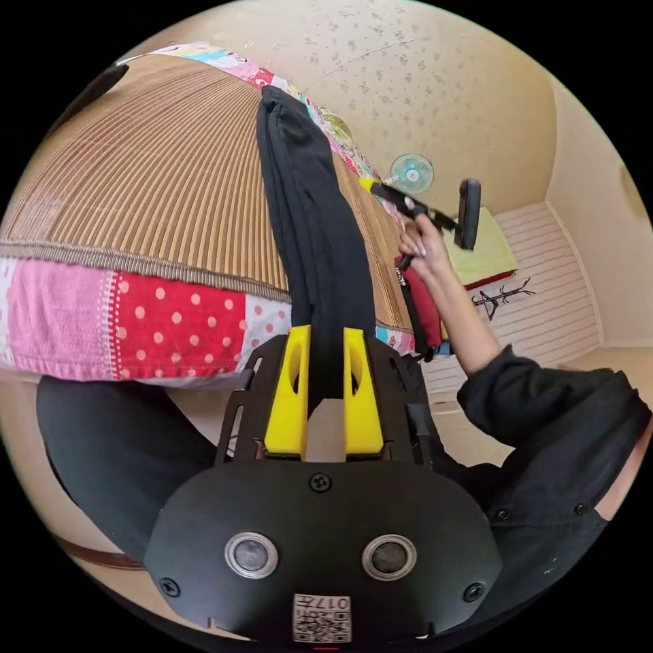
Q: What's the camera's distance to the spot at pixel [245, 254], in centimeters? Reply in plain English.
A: The camera is separated from the spot at pixel [245, 254] by 19 centimeters.
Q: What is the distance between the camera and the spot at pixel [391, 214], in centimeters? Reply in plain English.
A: The camera sees the spot at pixel [391, 214] at a depth of 123 centimeters.
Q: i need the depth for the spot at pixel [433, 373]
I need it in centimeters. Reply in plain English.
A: In this image, the depth of the spot at pixel [433, 373] is roughly 301 centimeters.
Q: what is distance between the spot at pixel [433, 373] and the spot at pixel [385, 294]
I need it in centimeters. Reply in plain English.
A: The straight-line distance between the spot at pixel [433, 373] and the spot at pixel [385, 294] is 306 centimeters.
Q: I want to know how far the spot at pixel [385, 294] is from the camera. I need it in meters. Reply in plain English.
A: The spot at pixel [385, 294] has a depth from the camera of 0.55 meters.
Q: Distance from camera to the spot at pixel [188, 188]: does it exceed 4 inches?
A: yes
